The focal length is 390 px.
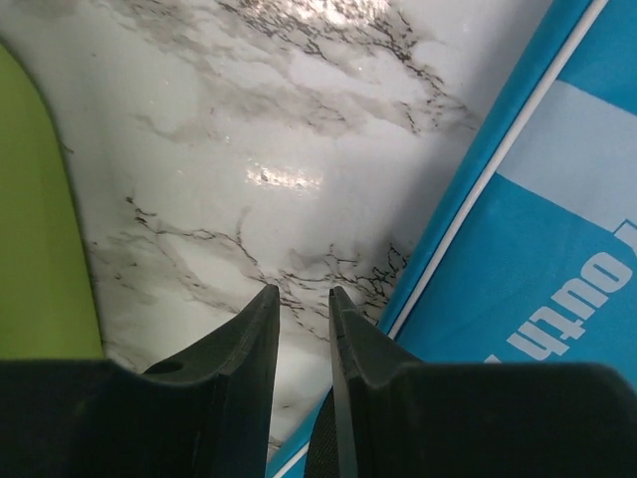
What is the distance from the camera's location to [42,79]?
0.158 metres

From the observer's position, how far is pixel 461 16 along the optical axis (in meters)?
0.119

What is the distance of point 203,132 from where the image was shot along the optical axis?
0.504ft

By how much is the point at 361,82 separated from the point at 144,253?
128 mm

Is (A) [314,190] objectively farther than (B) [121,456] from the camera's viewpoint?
Yes

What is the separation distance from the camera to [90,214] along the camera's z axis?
0.184m

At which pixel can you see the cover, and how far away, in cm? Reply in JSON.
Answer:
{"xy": [537, 250], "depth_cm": 13.9}

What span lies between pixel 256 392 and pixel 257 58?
0.111 meters

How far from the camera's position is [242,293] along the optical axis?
0.186 m

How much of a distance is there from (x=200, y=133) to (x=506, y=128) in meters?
0.111

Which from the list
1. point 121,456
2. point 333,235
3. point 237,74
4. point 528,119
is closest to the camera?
point 121,456

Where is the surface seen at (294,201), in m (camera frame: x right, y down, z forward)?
(-0.011, -0.017, 0.159)

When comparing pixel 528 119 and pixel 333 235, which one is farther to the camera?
pixel 333 235

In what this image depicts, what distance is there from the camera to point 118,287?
20.1 centimetres

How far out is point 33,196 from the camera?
148 mm

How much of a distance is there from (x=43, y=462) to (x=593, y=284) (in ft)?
0.539

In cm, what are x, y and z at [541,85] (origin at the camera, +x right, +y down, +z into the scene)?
(6.3, -4.6, 11.1)

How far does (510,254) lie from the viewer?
14.1 cm
